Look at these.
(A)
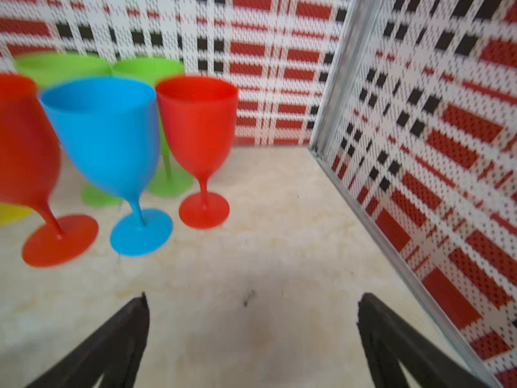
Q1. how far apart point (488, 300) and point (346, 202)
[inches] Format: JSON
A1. {"estimate_in": 8}

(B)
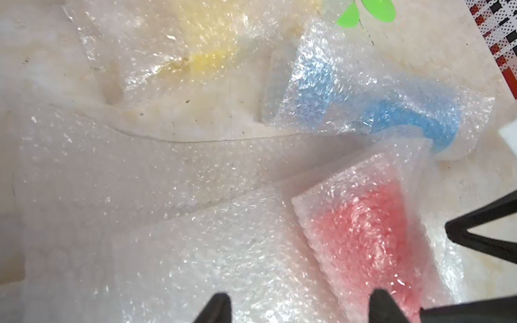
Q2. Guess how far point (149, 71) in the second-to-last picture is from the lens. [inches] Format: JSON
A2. {"estimate_in": 11}

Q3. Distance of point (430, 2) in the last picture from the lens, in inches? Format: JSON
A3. {"estimate_in": 22}

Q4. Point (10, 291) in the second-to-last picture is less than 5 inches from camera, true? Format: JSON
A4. {"estimate": false}

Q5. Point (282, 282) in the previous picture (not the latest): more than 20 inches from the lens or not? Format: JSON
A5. {"estimate": false}

